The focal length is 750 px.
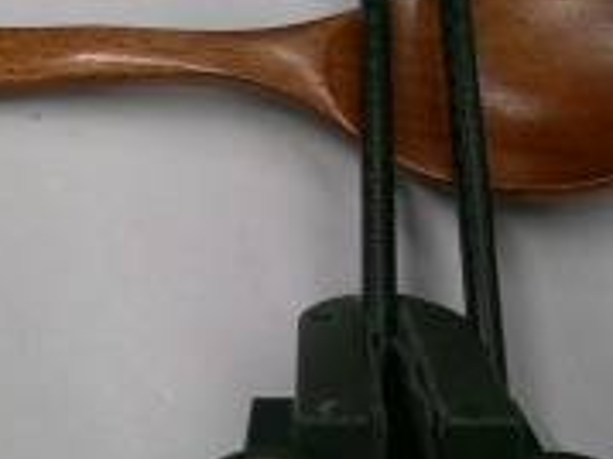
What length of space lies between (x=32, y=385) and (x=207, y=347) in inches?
1.06

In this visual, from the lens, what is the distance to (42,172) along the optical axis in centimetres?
12.6

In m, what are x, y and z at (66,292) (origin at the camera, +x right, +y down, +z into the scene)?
(-0.038, 0.010, 0.117)

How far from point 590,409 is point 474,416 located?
49 millimetres

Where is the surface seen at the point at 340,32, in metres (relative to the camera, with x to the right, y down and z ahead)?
(0.005, -0.032, 0.124)

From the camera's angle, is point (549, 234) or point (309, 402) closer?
point (309, 402)

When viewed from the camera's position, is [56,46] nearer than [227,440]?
No

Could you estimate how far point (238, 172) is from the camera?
0.126m

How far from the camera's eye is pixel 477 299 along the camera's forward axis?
0.089 meters

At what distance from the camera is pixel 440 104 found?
0.116 meters

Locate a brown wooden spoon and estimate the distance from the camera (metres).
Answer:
[535, 80], 0.115 metres

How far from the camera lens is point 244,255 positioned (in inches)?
4.69

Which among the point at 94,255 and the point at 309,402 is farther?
the point at 94,255

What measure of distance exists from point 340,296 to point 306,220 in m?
0.017

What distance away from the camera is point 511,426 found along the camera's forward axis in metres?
0.067

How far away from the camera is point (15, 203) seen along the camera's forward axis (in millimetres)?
124

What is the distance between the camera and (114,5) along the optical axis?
14.1 cm
